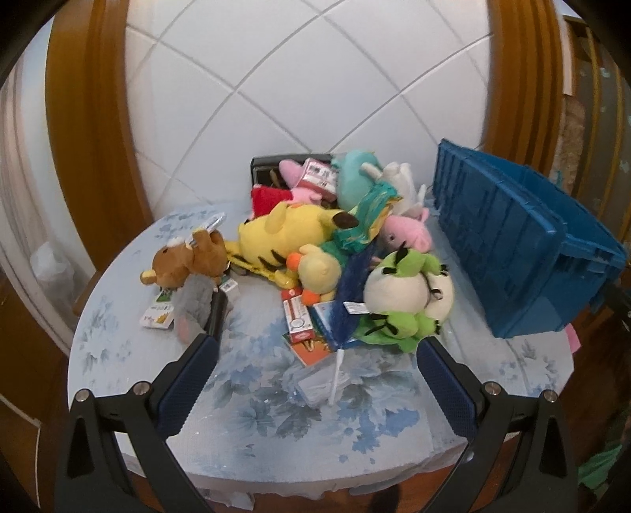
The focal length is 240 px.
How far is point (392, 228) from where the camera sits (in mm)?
427

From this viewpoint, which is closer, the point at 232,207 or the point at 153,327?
the point at 153,327

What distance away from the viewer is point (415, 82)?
640 mm

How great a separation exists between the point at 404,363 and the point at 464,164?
1.568 feet

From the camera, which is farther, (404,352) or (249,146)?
(249,146)

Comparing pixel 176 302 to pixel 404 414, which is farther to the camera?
pixel 176 302

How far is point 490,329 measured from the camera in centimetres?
41.8

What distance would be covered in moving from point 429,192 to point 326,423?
974 millimetres

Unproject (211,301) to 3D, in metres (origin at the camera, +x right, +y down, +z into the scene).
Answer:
(-0.200, 0.067, 0.439)

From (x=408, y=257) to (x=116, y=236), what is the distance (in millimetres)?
1061

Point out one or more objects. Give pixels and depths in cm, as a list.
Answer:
- green frog (406, 300): 33.8 cm
- brown bear (185, 261): 42.9 cm
- dark box (268, 169): 69.4 cm
- blue floral cloth (276, 414): 31.7 cm
- empty blue crate (512, 245): 32.0 cm
- grey plush (193, 308): 39.4 cm

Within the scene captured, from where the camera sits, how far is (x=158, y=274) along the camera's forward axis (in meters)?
0.421

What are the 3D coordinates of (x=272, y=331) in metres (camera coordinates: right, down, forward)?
(-0.079, 0.121, 0.440)

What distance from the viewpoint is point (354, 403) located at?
0.332 meters

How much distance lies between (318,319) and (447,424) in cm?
29.1

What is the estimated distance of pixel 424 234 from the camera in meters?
0.405

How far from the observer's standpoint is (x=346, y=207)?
0.585m

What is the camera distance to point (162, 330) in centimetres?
42.5
